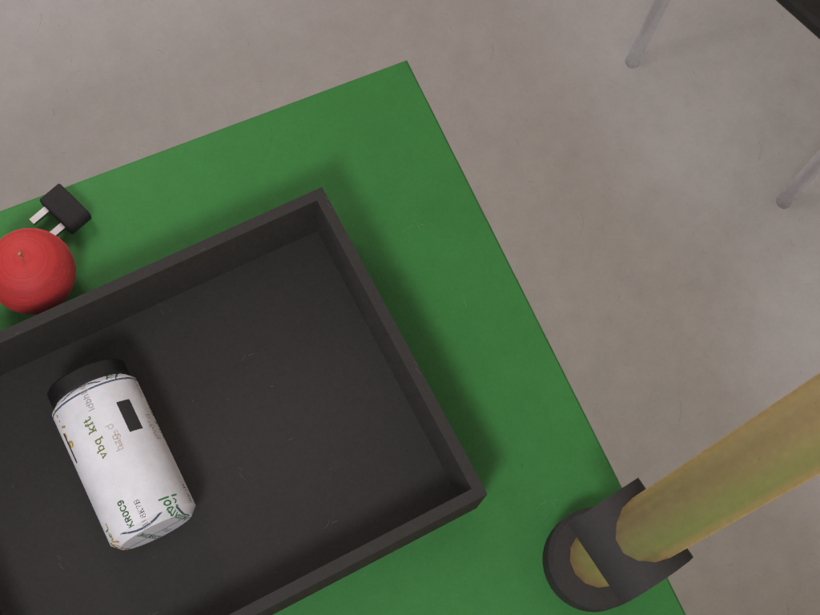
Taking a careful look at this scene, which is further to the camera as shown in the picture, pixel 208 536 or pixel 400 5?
pixel 400 5

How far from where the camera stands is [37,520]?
3.373 feet

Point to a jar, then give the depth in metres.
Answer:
[119,453], 0.976 metres

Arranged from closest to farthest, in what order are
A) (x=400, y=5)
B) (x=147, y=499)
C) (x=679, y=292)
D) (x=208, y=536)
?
(x=147, y=499)
(x=208, y=536)
(x=679, y=292)
(x=400, y=5)

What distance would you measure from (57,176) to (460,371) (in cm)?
126.1

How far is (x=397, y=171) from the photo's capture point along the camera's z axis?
1.15m

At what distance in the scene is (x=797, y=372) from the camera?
211.5 centimetres

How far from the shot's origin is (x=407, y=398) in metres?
1.08

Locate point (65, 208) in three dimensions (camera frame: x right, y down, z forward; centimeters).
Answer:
(-31.0, -8.9, 110.1)

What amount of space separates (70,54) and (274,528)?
1.42 m

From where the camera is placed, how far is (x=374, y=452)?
1066mm

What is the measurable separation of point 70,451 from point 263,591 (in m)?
0.20

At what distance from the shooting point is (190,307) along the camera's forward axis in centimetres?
109.5

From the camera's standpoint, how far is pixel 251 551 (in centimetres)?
103.3

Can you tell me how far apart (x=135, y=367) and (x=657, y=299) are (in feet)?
4.14

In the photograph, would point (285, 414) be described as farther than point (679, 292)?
No

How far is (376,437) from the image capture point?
3.511 ft

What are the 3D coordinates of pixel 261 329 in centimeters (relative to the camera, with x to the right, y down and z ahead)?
(-13.3, 2.0, 109.3)
